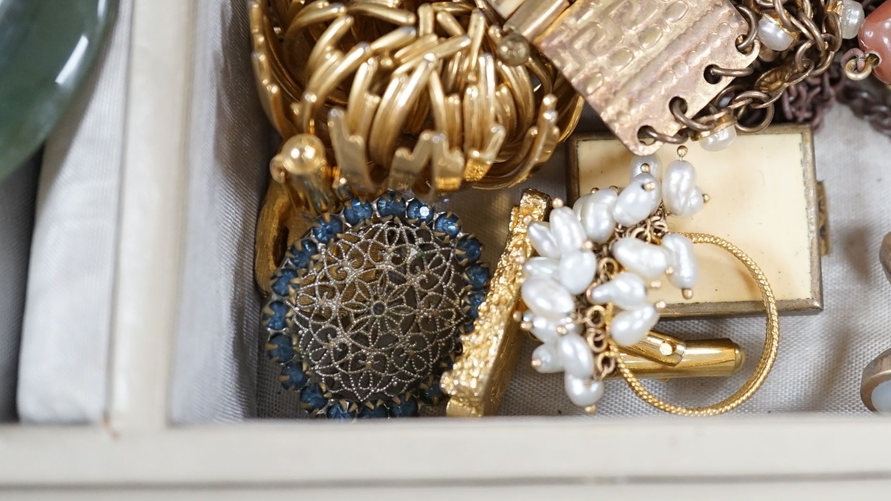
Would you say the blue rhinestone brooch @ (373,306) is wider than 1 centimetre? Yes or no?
Yes
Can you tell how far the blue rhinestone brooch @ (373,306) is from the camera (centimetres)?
~21.1 centimetres
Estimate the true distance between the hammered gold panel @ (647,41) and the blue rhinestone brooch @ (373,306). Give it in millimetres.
~50 millimetres
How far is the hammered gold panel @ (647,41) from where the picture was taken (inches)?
~8.4 inches
